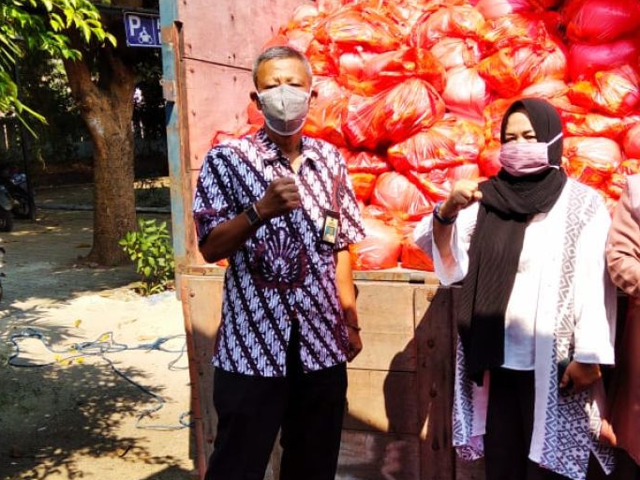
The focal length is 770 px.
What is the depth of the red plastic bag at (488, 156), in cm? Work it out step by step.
Opposite edges: (488, 140), (488, 177)
True span ≈ 16.1 cm
Apparent span = 177 - 140 = 37 px
Distance = focal length × true span / apparent span = 770 × 16.1 / 37 = 335.1 cm
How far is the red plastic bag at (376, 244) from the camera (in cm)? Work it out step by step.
Opposite edges: (371, 217), (371, 271)
True span ≈ 21.6 cm
Apparent span = 271 - 217 = 54 px
Distance = focal length × true span / apparent span = 770 × 21.6 / 54 = 308.0 cm
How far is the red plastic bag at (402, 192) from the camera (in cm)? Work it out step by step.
Opposite edges: (376, 181), (430, 212)
True span ≈ 27.0 cm
Apparent span = √((430 - 376)² + (212 - 181)²) = 62 px
Distance = focal length × true span / apparent span = 770 × 27.0 / 62 = 335.3 cm
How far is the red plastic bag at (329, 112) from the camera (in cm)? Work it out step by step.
Opposite edges: (328, 77), (328, 141)
True span ≈ 29.6 cm
Apparent span = 141 - 77 = 64 px
Distance = focal length × true span / apparent span = 770 × 29.6 / 64 = 356.1 cm
